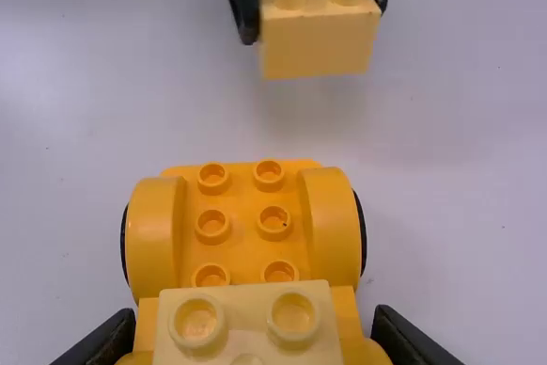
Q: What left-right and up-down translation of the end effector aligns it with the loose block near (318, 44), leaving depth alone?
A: right: 1.7cm, up: 6.6cm
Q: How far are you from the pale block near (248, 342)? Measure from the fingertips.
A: 3.2cm
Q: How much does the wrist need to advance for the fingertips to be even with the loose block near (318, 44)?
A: 3.9cm
